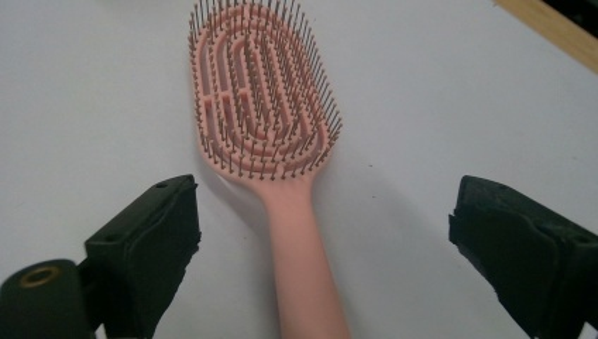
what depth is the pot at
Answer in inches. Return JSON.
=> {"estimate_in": null}
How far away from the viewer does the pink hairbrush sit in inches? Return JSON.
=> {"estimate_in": 6.5}
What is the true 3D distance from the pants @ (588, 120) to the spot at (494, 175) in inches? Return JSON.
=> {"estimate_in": null}
